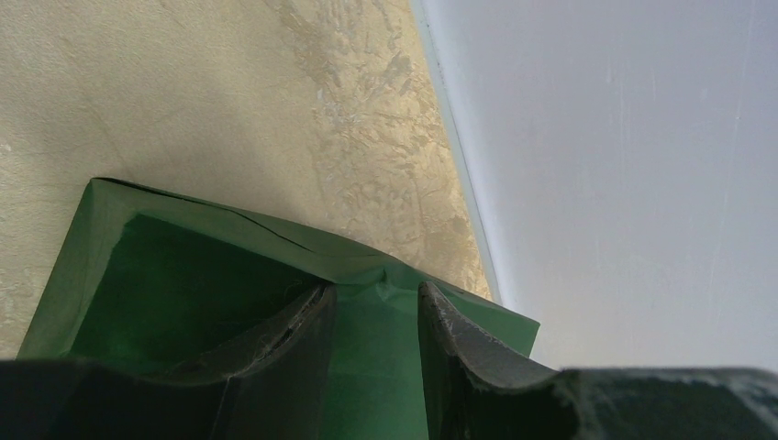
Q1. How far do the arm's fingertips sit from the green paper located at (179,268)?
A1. 0.07 metres

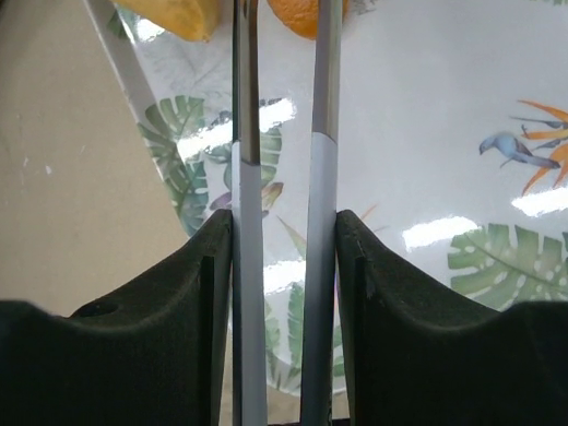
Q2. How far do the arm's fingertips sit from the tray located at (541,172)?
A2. 0.19 metres

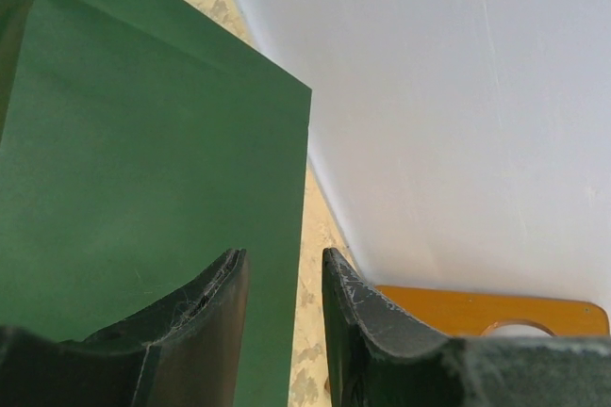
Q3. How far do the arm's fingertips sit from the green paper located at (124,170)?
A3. 0.13 metres

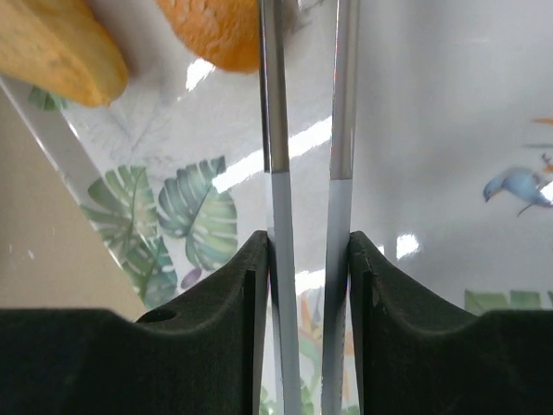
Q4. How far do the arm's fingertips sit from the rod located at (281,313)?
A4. 0.03 metres

